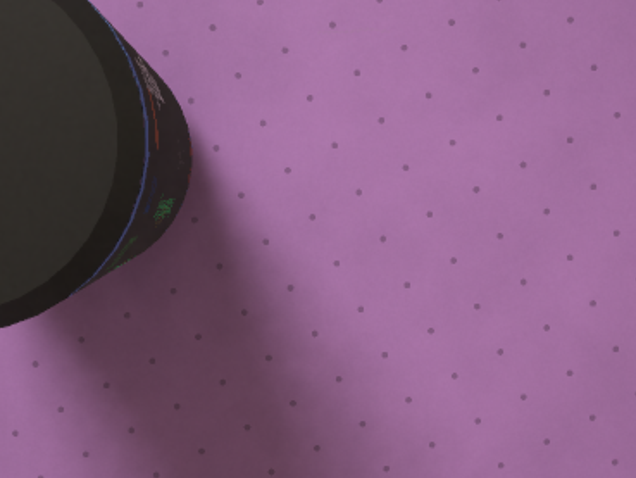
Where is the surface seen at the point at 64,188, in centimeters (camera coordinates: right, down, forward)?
(-4.2, -0.8, 15.6)

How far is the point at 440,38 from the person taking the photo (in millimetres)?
280

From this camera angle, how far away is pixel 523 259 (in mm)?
286

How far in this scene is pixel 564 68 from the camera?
0.28 meters

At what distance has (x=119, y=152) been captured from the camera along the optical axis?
157 millimetres

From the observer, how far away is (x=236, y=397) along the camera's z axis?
0.928 feet

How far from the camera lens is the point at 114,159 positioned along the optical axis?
15.6cm

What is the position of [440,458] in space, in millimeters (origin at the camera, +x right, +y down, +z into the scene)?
(37, 66, 288)

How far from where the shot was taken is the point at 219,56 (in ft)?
0.91

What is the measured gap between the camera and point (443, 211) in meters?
0.28

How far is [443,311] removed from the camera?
285 mm

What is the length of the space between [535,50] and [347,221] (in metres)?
0.07

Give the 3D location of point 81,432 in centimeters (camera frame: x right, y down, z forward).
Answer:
(-7.0, 5.7, 28.1)
